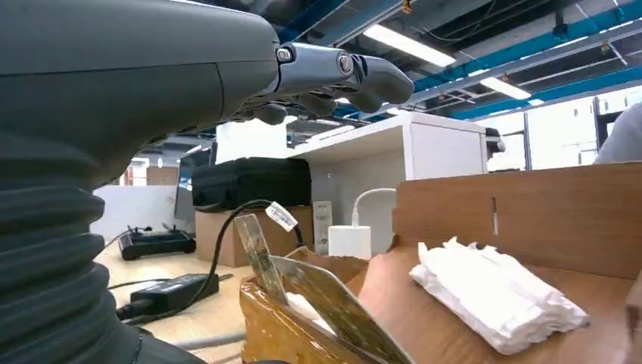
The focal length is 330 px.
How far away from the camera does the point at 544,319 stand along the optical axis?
146mm

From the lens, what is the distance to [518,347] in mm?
143

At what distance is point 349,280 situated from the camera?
0.266 meters

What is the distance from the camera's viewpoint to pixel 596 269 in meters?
0.167

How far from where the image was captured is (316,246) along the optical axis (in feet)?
2.430

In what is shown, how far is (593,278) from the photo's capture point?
16.5cm

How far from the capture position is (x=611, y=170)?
0.160 m

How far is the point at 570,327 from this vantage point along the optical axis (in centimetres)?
14.3

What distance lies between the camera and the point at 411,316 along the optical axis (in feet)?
0.634
